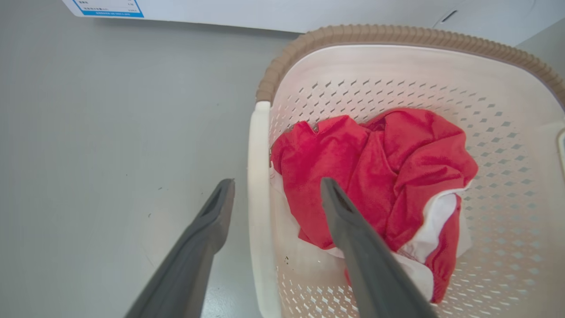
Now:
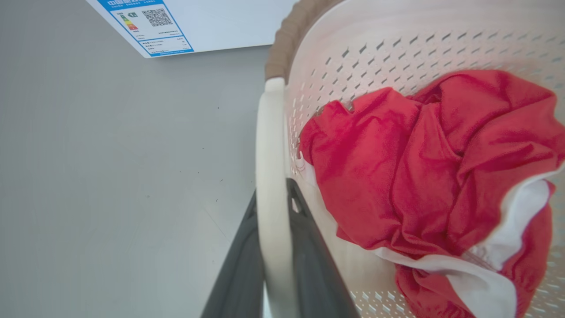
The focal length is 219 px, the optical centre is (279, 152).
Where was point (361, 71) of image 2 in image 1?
[325, 100]
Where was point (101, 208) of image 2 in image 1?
[64, 204]
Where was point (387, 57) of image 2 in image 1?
[346, 92]
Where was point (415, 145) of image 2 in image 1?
[364, 163]
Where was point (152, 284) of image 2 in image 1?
[112, 284]
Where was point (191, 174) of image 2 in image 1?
[166, 176]
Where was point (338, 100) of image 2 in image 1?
[306, 121]
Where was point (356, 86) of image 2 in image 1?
[321, 111]
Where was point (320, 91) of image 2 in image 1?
[292, 112]
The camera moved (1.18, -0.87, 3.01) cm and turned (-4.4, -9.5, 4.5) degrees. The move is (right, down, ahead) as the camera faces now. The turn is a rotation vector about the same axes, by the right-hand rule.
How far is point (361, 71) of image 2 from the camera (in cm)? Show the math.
Match in image 1: (325, 100)
Lens distortion: small
Without the rotation = (325, 100) rotated by (4.4, 9.5, -4.5) degrees = (361, 74)
Disparity in y = 74 − 71 = 3 px, too small to triangulate
Depth by eye ≈ 18.2 cm
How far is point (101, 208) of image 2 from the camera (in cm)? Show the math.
Match in image 1: (64, 204)
Lens distortion: too large to triangulate
Depth by eye ≈ 24.3 cm
